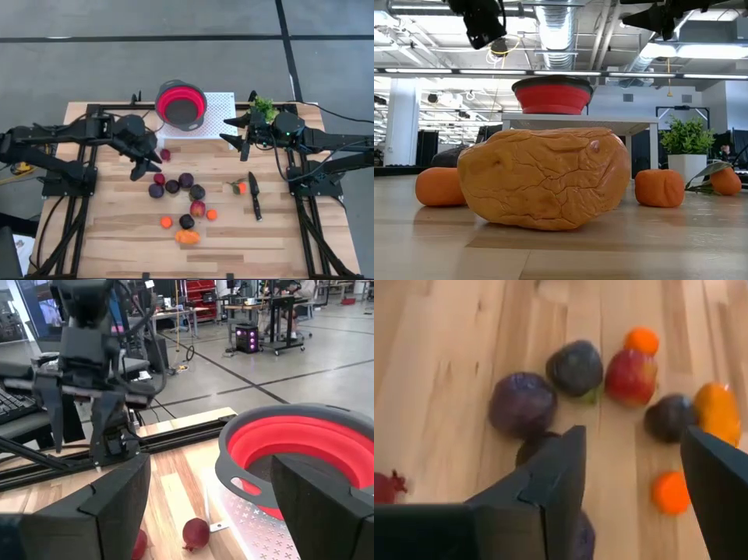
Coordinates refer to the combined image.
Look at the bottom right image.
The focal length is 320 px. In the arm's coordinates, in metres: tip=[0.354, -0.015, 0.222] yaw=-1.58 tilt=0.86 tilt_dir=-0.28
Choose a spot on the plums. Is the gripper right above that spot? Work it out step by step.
Plums: at (521, 403)
Where the gripper would land: (548, 507)
Error right in the picture ≈ -0.039 m
Error up in the picture ≈ 0.079 m
Picture right, in the arm's axes = (cos(yaw), sin(yaw)) = (cos(-1.58), sin(-1.58)) = (-0.009, -1.000)
Picture up, in the arm's axes = (-sin(yaw), cos(yaw)) = (1.000, -0.009)
Move = error right × picture right + error up × picture up = -0.039 × (-0.009, -1.000) + 0.079 × (1.000, -0.009) = (0.079, 0.038) m
Target = tip + move = (0.354, -0.015) + (0.079, 0.038) = (0.433, 0.023) m
Length of the move = √(0.079² + 0.038²) = 0.088 m
Lined up (within 0.02 m)? 0.088 ≥ 0.02, so no
